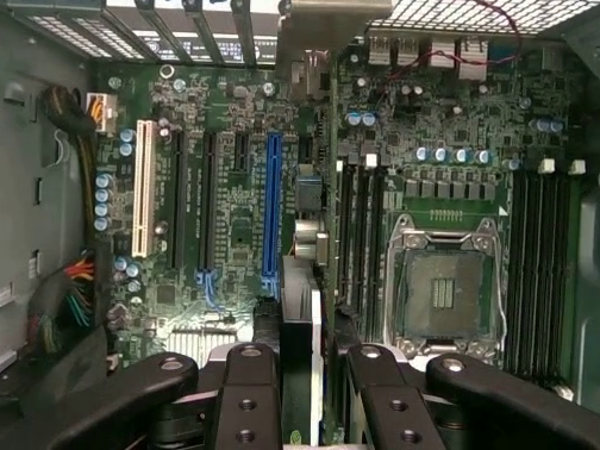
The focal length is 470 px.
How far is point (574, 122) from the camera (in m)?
0.31
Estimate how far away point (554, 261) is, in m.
0.31
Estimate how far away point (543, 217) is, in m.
0.30
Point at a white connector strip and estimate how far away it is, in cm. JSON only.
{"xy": [144, 129], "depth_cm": 29.2}
